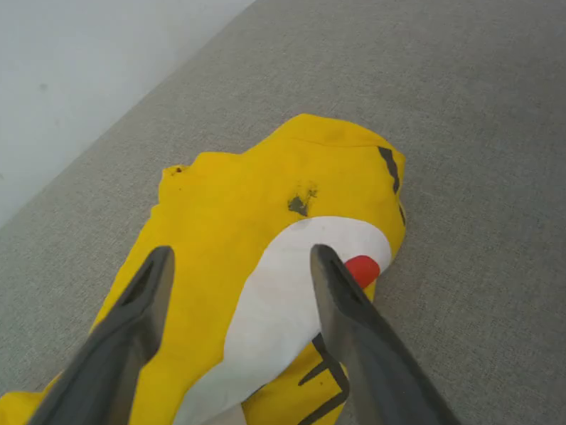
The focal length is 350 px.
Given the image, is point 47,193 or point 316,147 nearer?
point 316,147

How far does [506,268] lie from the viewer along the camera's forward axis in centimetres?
21.9

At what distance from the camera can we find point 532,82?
308 millimetres

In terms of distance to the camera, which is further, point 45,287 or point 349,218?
point 45,287

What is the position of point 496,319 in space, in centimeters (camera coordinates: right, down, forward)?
(12.0, 6.0, 20.4)

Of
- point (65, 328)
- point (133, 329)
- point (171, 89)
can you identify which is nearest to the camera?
point (133, 329)

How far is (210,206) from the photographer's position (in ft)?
0.716

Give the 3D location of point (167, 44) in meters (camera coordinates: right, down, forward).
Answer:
(-0.188, -0.274, 0.548)

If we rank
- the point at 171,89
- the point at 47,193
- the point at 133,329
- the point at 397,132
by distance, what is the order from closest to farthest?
the point at 133,329 < the point at 397,132 < the point at 47,193 < the point at 171,89

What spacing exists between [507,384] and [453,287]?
0.055m

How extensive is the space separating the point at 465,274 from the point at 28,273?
12.64 inches

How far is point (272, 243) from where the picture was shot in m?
0.190

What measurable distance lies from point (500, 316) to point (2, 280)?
1.188 feet

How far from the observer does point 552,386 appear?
0.608ft

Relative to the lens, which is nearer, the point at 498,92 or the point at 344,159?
the point at 344,159

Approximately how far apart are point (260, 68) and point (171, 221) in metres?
0.252

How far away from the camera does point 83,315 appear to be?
227mm

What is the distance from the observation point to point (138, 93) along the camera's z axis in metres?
0.544

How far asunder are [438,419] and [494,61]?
1.198ft

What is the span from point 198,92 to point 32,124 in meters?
0.246

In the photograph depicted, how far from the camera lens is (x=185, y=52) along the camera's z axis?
1.905 feet

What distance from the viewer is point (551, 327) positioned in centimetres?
20.0

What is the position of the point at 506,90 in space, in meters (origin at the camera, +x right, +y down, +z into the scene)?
(0.191, -0.105, 0.306)
